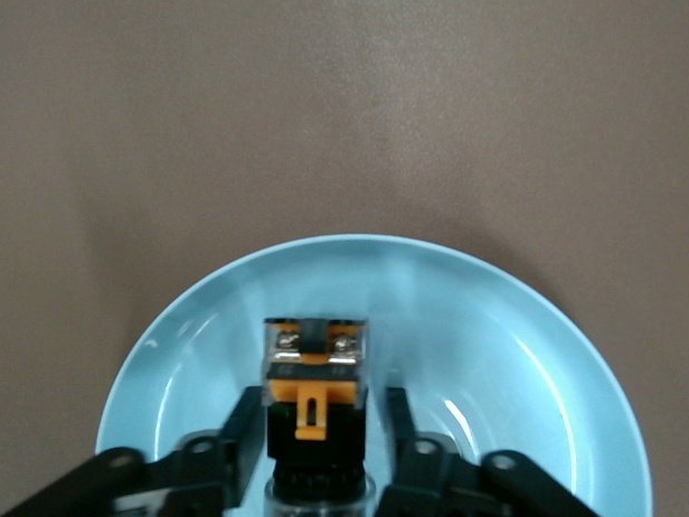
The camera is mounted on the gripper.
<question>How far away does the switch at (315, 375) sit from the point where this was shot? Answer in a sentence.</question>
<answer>The switch at (315, 375) appears at a camera distance of 12.5 cm.</answer>
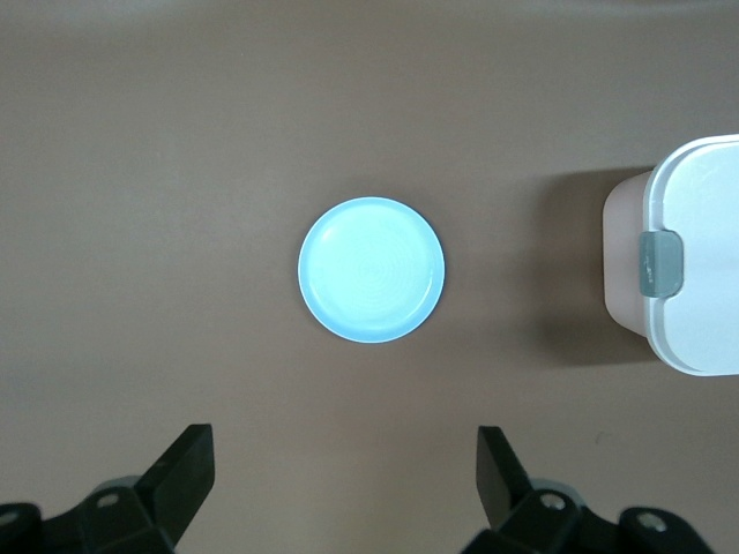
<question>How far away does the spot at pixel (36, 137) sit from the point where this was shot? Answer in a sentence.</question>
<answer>The spot at pixel (36, 137) appears at a camera distance of 56.8 cm.</answer>
